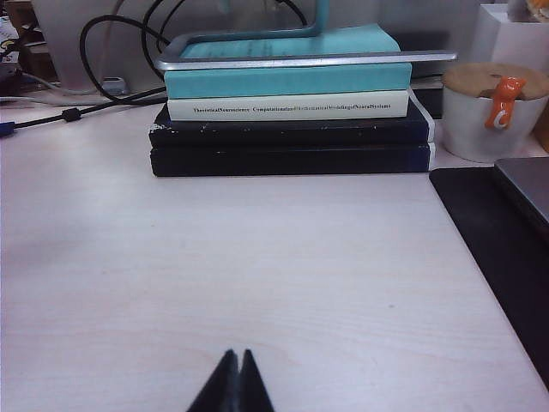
The left/right gap between the gripper fingers and the white mug @ column 486, row 112 measures 203mm right.
The white mug @ column 486, row 112 lies ahead of the gripper tips, along the gripper axis, by 313mm.
